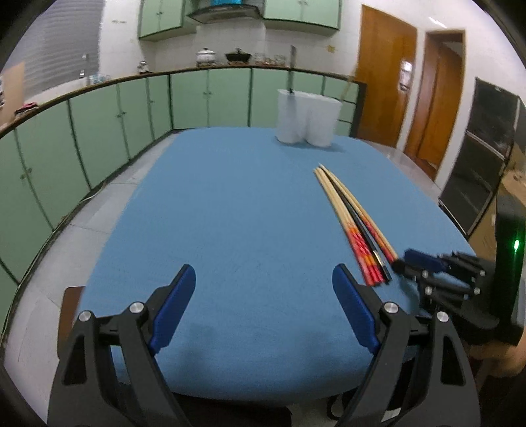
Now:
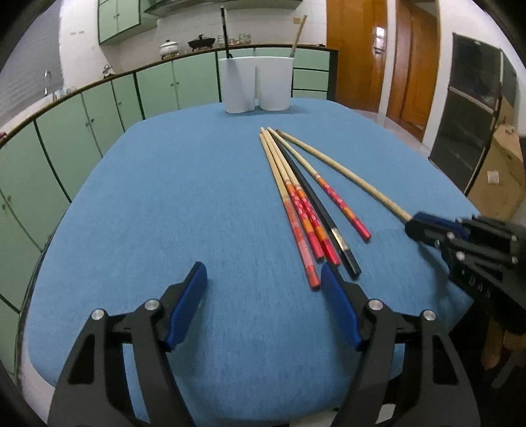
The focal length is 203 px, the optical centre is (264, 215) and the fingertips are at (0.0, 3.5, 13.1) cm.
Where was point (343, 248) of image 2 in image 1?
[379, 264]
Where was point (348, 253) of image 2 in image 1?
[382, 267]
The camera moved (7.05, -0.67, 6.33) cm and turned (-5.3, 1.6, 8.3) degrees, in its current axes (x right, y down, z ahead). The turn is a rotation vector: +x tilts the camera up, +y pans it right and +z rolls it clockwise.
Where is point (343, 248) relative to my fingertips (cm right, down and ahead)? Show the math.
In image 1: (379, 264)
Lens distortion: too large to triangulate
Depth by eye ≈ 13.3 cm
Right of the camera ≈ 5.5 cm
Down from the camera ≈ 2.3 cm
From the fingertips = (right, down, depth) - fingertips = (5.5, 2.3, 13.3) - (0.0, 3.5, 13.1) = (5.5, -1.2, 0.2) cm
Between the fingers? no
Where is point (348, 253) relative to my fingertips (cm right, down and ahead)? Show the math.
In image 1: (382, 267)
Lens distortion: too large to triangulate
Depth by eye ≈ 13.0 cm
Right of the camera ≈ 5.8 cm
Down from the camera ≈ 2.6 cm
From the fingertips = (right, down, depth) - fingertips = (5.8, 2.6, 13.0) - (0.0, 3.5, 13.1) = (5.8, -0.9, -0.1) cm
Between the fingers? no
